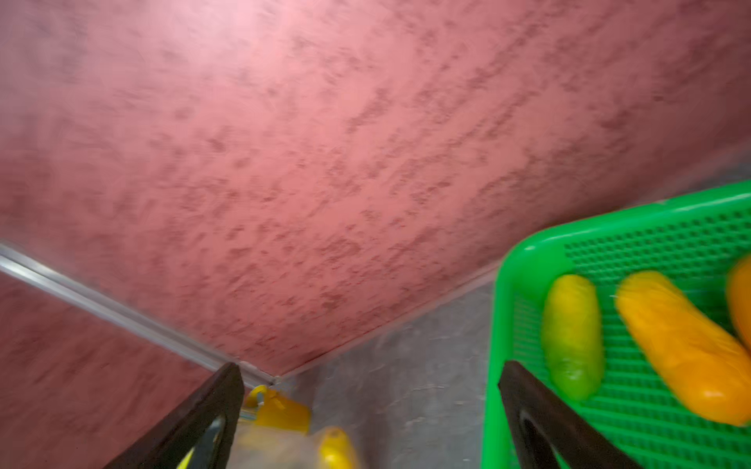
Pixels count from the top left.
Tell me the sideways distance I'd have to cover to line up with the green mango at 572,316.
[A] right: 20.4 centimeters [B] left: 20.4 centimeters
Answer: [A]
How far in front of the tool tip does the green mango at 572,316 sit along the gripper's axis, ignoring sideways offset?
[A] 14.3 centimeters [B] 20.2 centimeters
Answer: [A]
